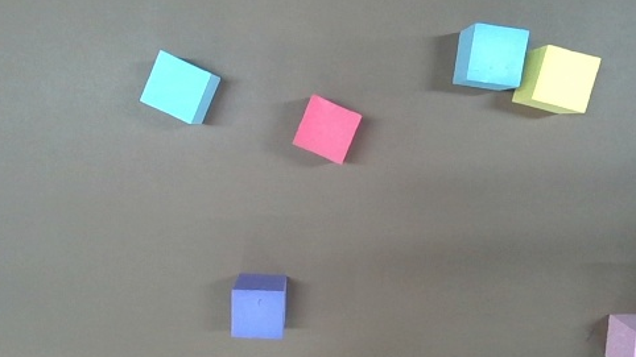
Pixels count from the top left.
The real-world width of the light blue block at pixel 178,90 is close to 0.071 meters.
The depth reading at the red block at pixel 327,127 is 0.558 meters.
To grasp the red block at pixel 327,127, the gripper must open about 0.057 meters.
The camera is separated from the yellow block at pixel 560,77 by 0.553 meters.
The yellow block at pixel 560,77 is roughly 0.074 meters across.
